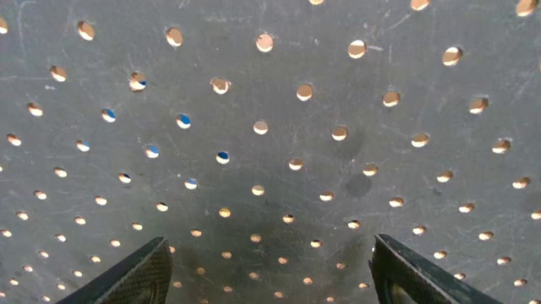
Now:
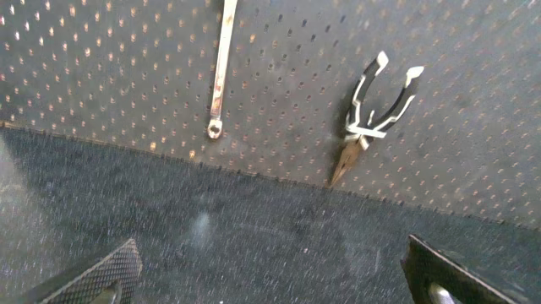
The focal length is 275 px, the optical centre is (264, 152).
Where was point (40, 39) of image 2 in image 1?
out of view
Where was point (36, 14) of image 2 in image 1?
out of view
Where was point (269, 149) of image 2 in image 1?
out of view
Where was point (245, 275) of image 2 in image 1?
out of view
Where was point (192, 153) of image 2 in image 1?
out of view
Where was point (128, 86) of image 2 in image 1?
out of view
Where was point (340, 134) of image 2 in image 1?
out of view
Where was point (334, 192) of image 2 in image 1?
out of view
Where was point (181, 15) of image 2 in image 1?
out of view
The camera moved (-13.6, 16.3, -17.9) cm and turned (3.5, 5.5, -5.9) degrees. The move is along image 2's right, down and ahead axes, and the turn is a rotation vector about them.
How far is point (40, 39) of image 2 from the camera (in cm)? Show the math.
Match in image 1: out of view, so can't triangulate
Estimated depth ~ 31.0 cm
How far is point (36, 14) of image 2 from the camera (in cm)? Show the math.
Match in image 1: out of view, so can't triangulate
Estimated depth ~ 29.8 cm
